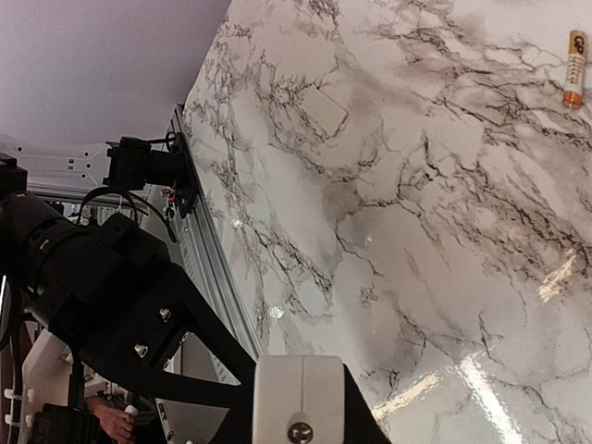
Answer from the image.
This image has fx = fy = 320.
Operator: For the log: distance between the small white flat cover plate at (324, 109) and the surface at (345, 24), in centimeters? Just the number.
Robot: 8.6
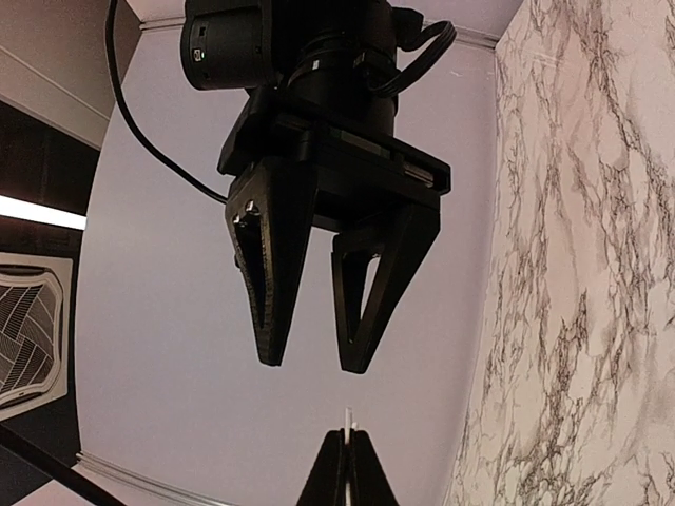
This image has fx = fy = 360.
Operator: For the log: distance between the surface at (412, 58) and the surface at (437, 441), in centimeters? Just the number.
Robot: 86.2
